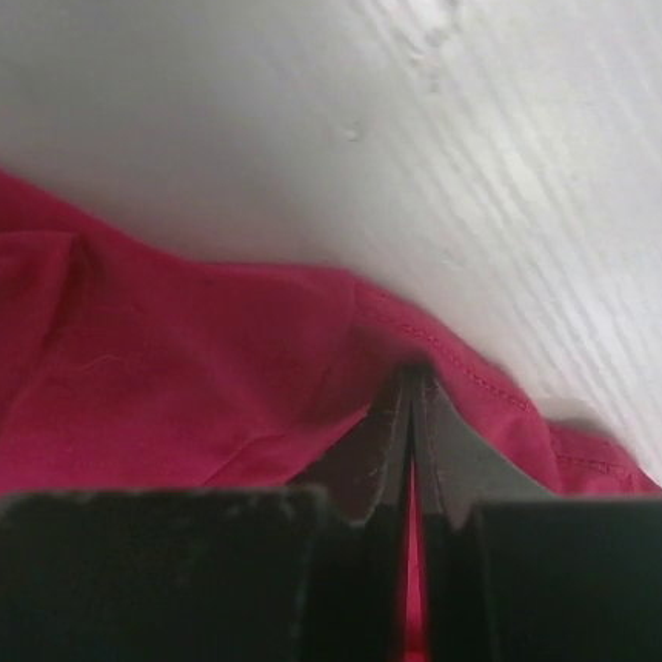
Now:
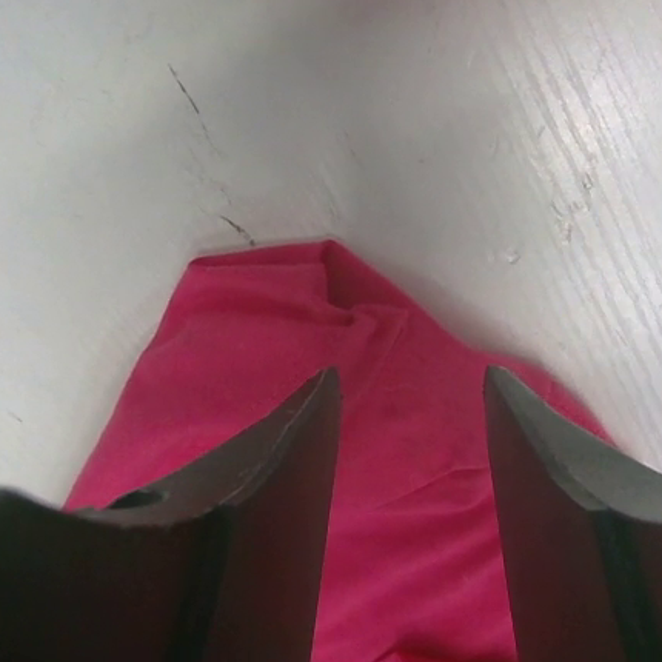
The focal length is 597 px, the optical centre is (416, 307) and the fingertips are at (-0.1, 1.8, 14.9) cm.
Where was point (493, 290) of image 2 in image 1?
[331, 183]
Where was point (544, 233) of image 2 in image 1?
[397, 86]
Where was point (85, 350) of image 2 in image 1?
out of view
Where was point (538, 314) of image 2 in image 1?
[404, 212]
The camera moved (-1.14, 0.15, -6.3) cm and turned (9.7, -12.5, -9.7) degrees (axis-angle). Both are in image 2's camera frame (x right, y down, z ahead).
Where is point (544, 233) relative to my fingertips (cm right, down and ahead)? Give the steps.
Match in image 1: (397, 86)
Lens distortion: small
Without the rotation = (397, 86) rotated by (-9.7, 12.5, 9.7) degrees = (555, 202)
Parallax in y = 202 - 233 = -31 px
Pixels from centre = 202 - 307 = -105 px
Depth = (focal length * move down - pixels from centre * move ahead) / parallax = (597 * 0.15 - (-105) * (-6.3)) / (-31) = (89.55 - 661.5) / (-31) = -571.95 / (-31) = 18.5 cm
Right of the camera = (x - centre x) * depth / focal length = (544 - 416) * 18.5 / 597 = 4.0 cm
Down from the camera = (y - centre y) * depth / focal length = (233 - 307) * 18.5 / 597 = -2.3 cm
Offset = (right, down, depth) - fingertips = (4.0, -2.3, 18.5) - (-0.1, 1.8, 14.9) = (4.1, -4.1, 3.6) cm
If I closed now, would that point be between the fingertips? no
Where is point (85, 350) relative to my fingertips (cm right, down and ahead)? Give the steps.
Match in image 1: out of view, so can't triangulate
Estimated depth ~ 20.5 cm
Right of the camera = (x - centre x) * depth / focal length = (85 - 416) * 20.5 / 597 = -11.4 cm
Down from the camera = (y - centre y) * depth / focal length = (350 - 307) * 20.5 / 597 = 1.5 cm
Offset = (right, down, depth) - fingertips = (-11.4, 1.5, 20.5) - (-0.1, 1.8, 14.9) = (-11.3, -0.3, 5.6) cm
If I closed now, would that point be between the fingertips? no
